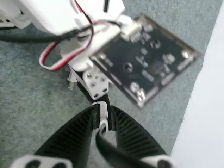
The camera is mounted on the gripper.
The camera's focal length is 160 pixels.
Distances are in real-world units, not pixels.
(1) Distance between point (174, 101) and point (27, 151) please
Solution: Around 38.5cm.
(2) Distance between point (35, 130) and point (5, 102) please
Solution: Around 6.8cm.
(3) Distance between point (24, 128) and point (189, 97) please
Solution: Around 45.9cm.
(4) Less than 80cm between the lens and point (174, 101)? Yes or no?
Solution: Yes.
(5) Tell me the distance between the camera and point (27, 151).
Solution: Around 28.3cm.
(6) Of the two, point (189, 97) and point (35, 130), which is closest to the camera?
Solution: Point (35, 130).
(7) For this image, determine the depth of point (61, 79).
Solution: Around 29.3cm.
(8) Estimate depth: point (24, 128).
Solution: Around 27.5cm.
